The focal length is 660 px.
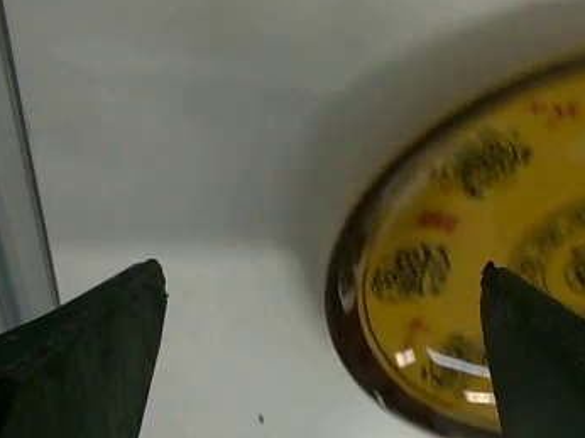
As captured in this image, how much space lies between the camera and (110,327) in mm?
120

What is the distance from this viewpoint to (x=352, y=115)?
0.156m

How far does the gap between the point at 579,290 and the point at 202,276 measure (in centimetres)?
10.9

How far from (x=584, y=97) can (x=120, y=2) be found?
0.340ft

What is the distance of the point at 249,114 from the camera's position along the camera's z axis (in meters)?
0.158

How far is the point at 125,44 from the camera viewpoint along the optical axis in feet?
0.488

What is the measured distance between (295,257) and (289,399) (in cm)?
7.0

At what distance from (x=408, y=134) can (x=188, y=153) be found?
0.179 ft

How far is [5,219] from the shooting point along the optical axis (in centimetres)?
19.8

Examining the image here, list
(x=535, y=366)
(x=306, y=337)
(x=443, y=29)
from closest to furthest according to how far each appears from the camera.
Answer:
(x=535, y=366), (x=443, y=29), (x=306, y=337)

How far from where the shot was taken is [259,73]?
0.151 meters

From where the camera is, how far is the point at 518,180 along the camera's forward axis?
6.34 inches

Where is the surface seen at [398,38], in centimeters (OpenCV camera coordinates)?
(2.3, -4.0, 14.2)

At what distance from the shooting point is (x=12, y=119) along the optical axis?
17.0 centimetres

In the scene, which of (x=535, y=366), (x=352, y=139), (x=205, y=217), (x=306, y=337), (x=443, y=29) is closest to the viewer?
(x=535, y=366)

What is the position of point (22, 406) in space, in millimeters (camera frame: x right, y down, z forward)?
(-35, 24, 89)

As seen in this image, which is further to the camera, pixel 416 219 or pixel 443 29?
pixel 416 219

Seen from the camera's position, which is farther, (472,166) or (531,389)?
(472,166)

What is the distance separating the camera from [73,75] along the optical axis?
0.508 ft

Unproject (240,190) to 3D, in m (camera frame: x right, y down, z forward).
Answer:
(-0.013, -0.008, 0.174)

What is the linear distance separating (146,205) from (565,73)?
0.110m

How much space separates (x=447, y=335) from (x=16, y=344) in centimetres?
13.0

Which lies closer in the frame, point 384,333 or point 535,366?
point 535,366
